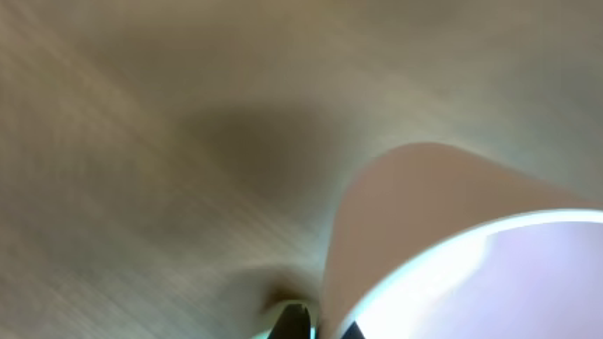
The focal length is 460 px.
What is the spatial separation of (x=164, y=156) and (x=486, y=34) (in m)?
0.23

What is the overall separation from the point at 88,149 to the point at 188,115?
65 mm

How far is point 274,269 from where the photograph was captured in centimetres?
29.7

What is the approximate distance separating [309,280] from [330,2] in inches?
7.18

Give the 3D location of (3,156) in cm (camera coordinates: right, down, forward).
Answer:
(-18.6, -0.8, 28.9)

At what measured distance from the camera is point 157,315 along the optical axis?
295 mm

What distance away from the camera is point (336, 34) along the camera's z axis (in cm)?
29.5

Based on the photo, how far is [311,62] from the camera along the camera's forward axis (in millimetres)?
295

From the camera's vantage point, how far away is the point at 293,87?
295 millimetres

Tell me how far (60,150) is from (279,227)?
145 millimetres

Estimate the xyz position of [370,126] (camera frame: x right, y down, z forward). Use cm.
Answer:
(4.5, -2.8, 29.7)

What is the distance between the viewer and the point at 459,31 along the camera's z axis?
298 mm

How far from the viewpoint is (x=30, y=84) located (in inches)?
11.38

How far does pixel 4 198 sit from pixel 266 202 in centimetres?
16.3

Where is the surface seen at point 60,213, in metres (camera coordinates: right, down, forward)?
(-0.151, 0.028, 0.292)

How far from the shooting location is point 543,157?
30.2 cm

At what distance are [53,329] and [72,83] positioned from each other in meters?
0.16

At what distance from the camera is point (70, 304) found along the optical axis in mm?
293
